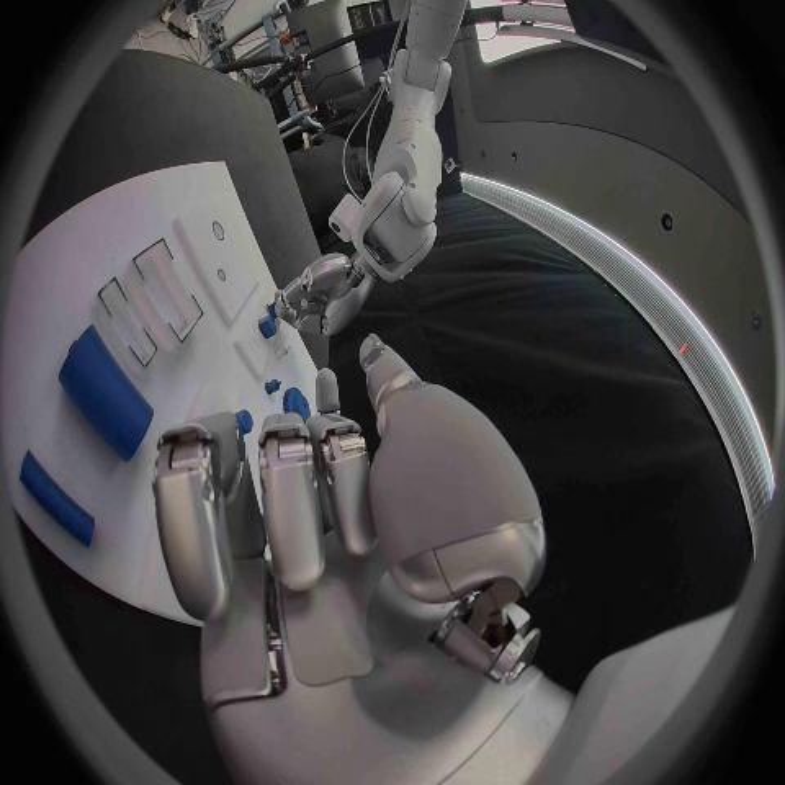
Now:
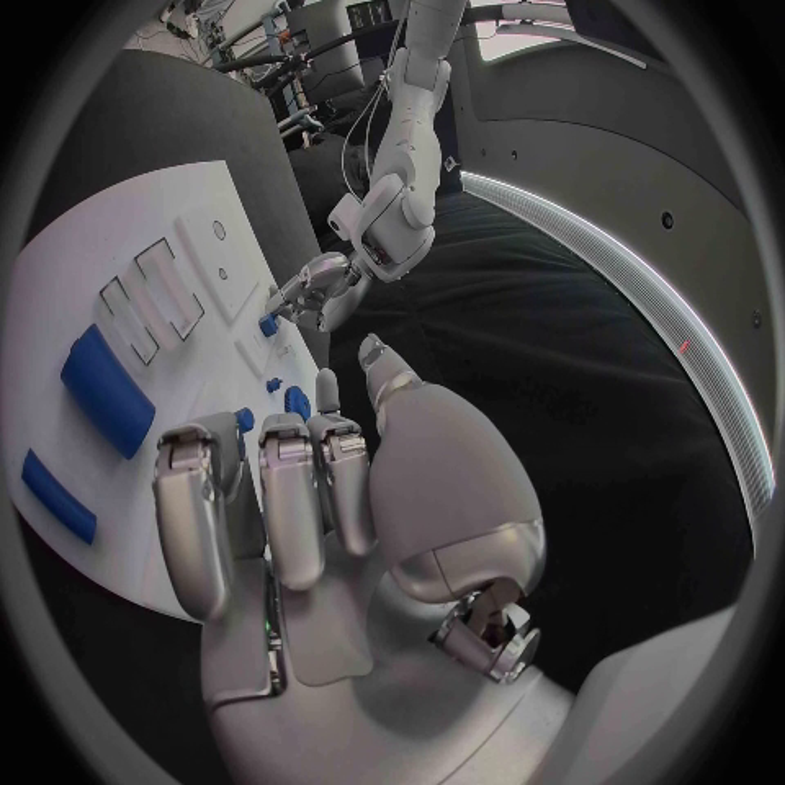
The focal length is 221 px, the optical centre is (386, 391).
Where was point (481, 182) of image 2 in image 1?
[481, 184]
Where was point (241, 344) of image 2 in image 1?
[240, 345]
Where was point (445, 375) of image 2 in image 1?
[445, 376]
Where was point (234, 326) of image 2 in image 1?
[233, 327]
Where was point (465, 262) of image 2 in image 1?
[465, 264]
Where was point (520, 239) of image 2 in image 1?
[520, 241]
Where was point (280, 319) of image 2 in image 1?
[280, 321]
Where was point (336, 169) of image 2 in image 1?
[336, 170]
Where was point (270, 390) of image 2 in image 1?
[269, 391]
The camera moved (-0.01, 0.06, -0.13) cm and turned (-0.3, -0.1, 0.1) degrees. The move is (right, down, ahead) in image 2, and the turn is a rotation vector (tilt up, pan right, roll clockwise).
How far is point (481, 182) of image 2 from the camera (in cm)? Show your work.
Same point in image 1: (481, 184)
Lens distortion: too large to triangulate
Estimated depth: about 195.9 cm
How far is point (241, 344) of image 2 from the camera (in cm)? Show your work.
Same point in image 1: (240, 345)
Lens distortion: too large to triangulate
Estimated depth: about 22.3 cm
